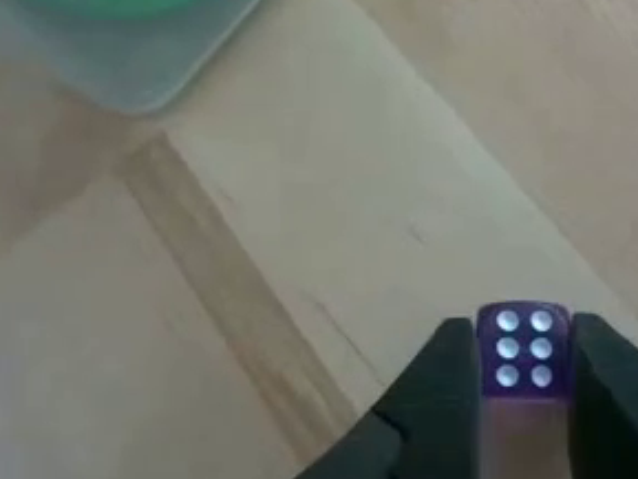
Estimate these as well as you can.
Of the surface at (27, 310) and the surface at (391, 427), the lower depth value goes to the surface at (391, 427).
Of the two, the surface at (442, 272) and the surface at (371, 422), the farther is the surface at (442, 272).
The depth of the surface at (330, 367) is 119 mm.
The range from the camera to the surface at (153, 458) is 125 mm.
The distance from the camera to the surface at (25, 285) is 143 mm.
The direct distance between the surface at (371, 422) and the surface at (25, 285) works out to 91 mm.
